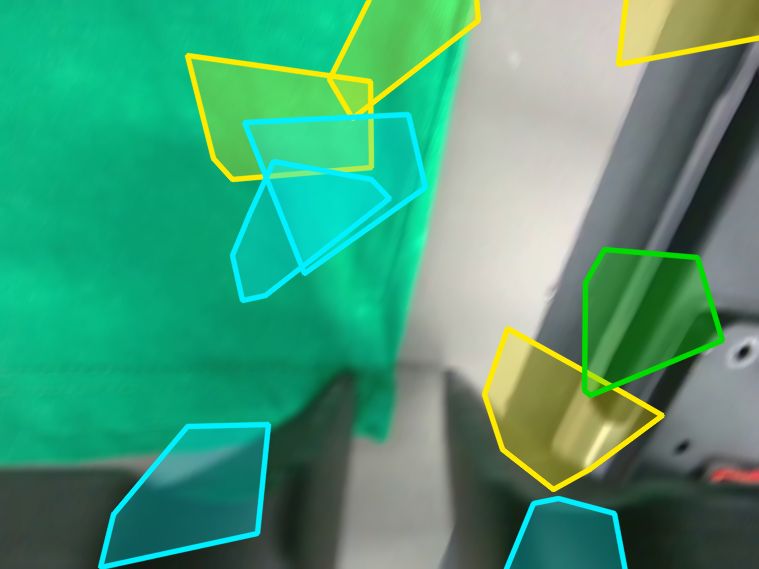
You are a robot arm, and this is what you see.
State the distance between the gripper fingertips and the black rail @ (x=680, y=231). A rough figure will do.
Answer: About 99 mm.
